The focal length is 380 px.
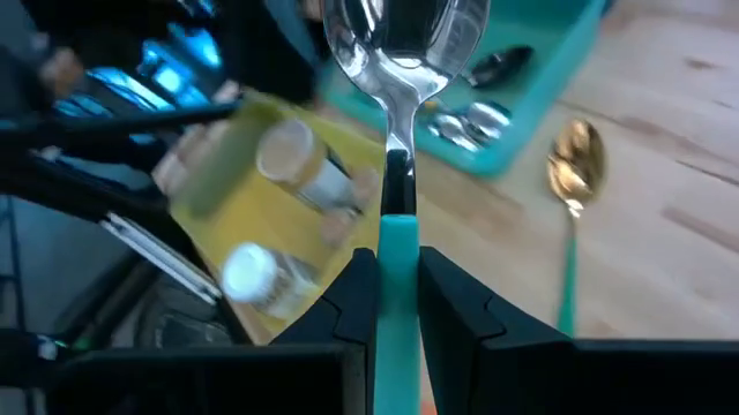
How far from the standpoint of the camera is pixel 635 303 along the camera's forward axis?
25.9cm

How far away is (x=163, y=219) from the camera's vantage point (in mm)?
464

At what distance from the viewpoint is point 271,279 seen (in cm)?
29.0

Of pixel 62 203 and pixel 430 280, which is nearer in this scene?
pixel 430 280

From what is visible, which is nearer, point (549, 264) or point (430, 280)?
point (430, 280)

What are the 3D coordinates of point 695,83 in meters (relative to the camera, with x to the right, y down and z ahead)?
(0.261, -0.097, 0.296)

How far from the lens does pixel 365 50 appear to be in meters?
0.096

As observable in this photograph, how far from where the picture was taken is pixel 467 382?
66mm

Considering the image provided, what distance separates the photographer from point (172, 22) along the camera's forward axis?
14.7 cm

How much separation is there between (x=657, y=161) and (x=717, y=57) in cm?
10.0

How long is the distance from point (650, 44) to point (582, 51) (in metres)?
0.057

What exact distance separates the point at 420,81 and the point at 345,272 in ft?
0.173

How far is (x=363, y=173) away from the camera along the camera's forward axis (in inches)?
13.46

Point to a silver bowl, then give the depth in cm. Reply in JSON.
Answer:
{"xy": [403, 34], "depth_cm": 9.4}

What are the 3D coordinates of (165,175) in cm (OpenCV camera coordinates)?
(-32.0, -4.8, 60.1)

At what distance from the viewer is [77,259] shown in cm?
223.4

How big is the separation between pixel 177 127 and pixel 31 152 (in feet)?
0.434

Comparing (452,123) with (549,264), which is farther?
(452,123)
